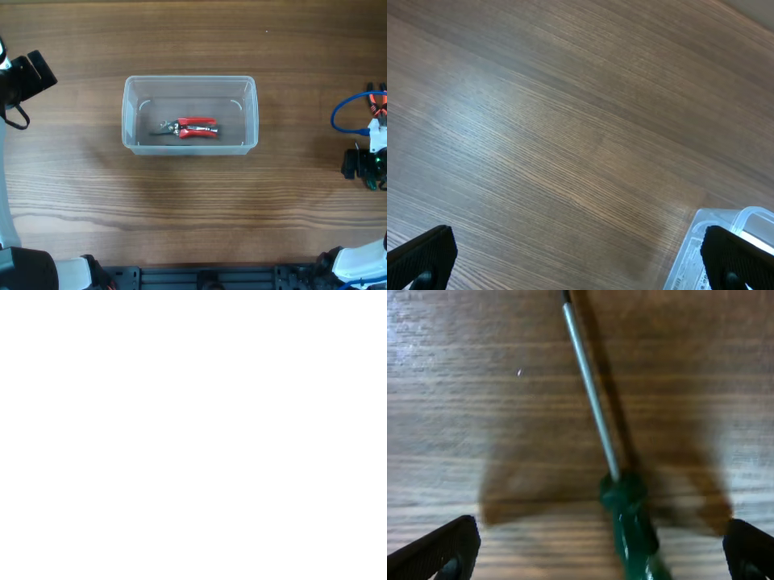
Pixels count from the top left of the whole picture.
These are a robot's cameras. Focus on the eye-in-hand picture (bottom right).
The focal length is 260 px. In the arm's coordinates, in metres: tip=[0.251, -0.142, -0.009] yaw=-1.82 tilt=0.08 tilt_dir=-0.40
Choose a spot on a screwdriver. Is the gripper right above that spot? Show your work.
Screwdriver: at (626, 512)
Going straight down, the gripper lands at: (600, 523)
Error right in the picture: about 0.008 m
Error up in the picture: about 0.012 m
Picture right, in the arm's axes = (cos(yaw), sin(yaw)) = (cos(-1.82), sin(-1.82)) = (-0.247, -0.969)
Picture up, in the arm's axes = (-sin(yaw), cos(yaw)) = (0.969, -0.247)
Move = error right * picture right + error up * picture up = 0.008 * (-0.247, -0.969) + 0.012 * (0.969, -0.247) = (0.010, -0.011) m
Goal = tip + move = (0.251, -0.142) + (0.010, -0.011) = (0.261, -0.153) m
Distance to move = sqrt(0.010^2 + (-0.011)^2) = 0.015 m
Lined up (within 0.02 m)? 0.015 < 0.02, so yes
